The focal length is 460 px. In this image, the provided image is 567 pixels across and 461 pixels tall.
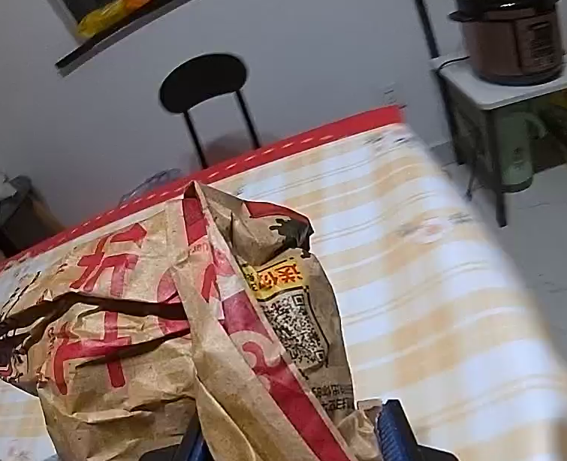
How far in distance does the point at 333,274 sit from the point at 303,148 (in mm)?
233

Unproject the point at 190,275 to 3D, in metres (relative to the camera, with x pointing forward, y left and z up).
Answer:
(0.118, 0.024, -0.011)

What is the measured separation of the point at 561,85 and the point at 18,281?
4.174 feet

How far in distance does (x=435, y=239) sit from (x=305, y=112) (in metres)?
1.181

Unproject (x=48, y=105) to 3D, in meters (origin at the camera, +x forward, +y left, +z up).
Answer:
(1.323, 0.753, 0.424)

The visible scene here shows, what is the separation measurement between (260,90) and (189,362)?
4.462 feet

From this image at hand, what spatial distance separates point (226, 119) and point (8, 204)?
2.428 feet

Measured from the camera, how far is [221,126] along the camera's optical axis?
1.453 m

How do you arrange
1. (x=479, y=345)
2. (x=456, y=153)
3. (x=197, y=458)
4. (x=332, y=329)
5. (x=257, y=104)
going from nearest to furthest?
(x=197, y=458) < (x=332, y=329) < (x=479, y=345) < (x=257, y=104) < (x=456, y=153)

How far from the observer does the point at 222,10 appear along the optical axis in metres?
1.227

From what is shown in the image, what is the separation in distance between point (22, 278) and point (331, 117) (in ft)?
3.529

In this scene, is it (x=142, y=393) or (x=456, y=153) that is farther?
(x=456, y=153)

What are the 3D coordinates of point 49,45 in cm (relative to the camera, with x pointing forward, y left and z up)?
(121.1, 71.1, 58.9)

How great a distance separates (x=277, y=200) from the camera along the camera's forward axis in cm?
51.4

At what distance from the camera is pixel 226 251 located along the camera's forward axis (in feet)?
0.391

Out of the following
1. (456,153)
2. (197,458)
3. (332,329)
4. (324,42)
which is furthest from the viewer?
(456,153)

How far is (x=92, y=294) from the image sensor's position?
5.17 inches

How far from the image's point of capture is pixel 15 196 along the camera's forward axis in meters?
1.278

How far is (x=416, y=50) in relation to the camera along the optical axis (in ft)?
4.402

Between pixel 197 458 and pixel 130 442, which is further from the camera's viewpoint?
pixel 130 442

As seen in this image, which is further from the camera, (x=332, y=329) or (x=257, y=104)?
(x=257, y=104)

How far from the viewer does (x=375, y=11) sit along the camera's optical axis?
1256 millimetres

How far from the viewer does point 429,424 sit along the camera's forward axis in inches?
9.66
